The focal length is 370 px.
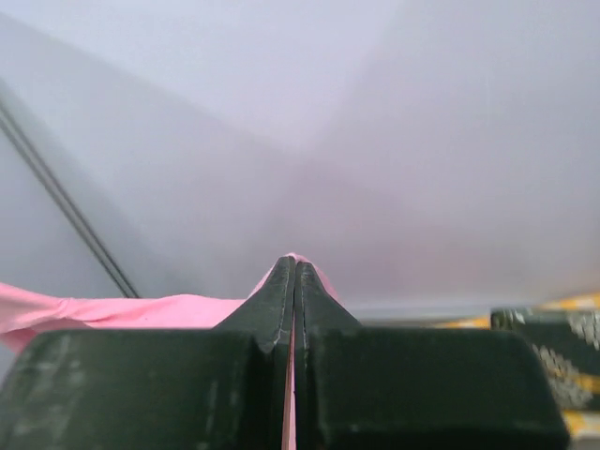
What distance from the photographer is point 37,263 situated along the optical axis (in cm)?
84.1

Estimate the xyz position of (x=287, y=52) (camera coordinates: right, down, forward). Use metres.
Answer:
(-0.023, -0.273, 0.581)

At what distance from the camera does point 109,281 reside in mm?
1006

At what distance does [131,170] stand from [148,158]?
6.1 cm

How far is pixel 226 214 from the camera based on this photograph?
31.59 inches

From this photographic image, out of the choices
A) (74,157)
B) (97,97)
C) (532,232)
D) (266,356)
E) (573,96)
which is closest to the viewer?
(266,356)

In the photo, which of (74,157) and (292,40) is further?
(74,157)

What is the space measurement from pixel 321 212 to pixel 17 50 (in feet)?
2.201

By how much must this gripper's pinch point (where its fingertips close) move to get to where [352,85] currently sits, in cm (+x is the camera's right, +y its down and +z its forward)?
(8.3, -23.9, 43.3)

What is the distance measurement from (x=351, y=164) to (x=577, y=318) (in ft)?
1.570

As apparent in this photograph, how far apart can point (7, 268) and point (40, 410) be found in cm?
97.3

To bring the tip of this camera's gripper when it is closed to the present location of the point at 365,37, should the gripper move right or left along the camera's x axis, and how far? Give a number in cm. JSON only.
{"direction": "right", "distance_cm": 9.7}

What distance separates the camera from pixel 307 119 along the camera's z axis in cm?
63.4

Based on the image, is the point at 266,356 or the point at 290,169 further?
the point at 290,169

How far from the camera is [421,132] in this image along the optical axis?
0.594 m

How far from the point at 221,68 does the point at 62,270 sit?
0.646 metres

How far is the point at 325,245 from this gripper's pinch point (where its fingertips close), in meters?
0.631

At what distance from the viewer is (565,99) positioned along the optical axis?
51.4 cm

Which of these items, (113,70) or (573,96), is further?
(113,70)

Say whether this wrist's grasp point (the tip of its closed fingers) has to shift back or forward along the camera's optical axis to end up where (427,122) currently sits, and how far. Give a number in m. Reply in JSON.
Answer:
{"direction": "forward", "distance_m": 0.433}

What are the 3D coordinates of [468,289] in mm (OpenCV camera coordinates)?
(340, 132, 745)

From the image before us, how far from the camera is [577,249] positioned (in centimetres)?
63.5

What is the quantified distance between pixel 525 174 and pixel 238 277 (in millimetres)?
645

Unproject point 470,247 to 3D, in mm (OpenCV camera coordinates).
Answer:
(318, 44, 690)

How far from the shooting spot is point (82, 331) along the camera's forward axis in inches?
1.37

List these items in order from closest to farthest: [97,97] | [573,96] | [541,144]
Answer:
[573,96] → [541,144] → [97,97]

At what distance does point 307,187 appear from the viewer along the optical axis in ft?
2.327
